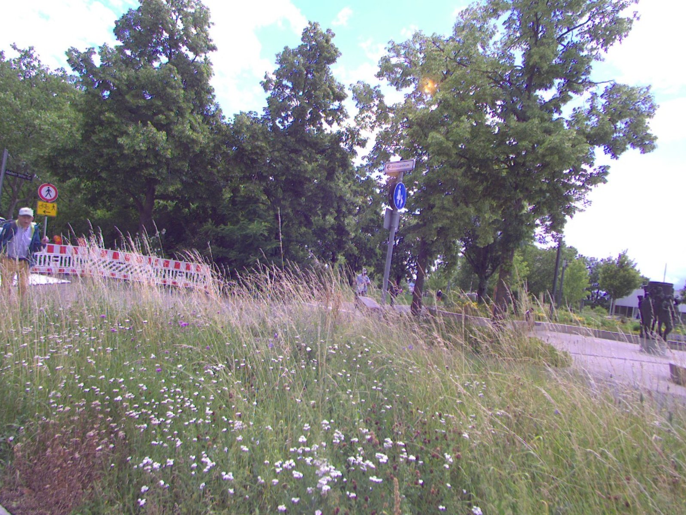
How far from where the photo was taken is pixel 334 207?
1860cm

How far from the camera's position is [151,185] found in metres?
17.8

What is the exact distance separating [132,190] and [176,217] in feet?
6.87

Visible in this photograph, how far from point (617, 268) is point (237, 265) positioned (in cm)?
2886

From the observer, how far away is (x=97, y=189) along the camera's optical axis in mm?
20370

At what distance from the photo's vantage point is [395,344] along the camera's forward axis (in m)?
5.32

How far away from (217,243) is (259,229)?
2.69 meters

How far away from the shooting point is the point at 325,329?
4.86m

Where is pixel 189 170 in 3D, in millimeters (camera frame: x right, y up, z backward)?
(-6491, 3524, -17767)

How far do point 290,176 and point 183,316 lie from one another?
13.4m

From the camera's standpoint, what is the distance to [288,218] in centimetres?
1764

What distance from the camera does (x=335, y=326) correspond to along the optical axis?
17.4 feet

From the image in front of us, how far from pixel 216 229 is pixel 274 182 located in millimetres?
3207

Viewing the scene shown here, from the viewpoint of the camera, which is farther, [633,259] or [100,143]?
[633,259]

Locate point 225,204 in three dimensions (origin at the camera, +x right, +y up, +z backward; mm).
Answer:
(-4938, 2108, -17582)

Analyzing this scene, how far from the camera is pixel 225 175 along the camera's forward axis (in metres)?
16.5

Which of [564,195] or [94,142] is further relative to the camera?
[94,142]

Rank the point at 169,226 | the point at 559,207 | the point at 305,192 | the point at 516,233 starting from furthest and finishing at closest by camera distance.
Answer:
the point at 169,226, the point at 305,192, the point at 559,207, the point at 516,233

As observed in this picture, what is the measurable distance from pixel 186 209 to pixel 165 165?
319 centimetres

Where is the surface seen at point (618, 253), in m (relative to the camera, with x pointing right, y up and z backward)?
(20.65, 0.25, -32.35)

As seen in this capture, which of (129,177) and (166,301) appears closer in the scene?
(166,301)

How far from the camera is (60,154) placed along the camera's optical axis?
1545cm

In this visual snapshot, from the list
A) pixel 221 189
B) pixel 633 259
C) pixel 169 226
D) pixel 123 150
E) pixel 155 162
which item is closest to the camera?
pixel 155 162
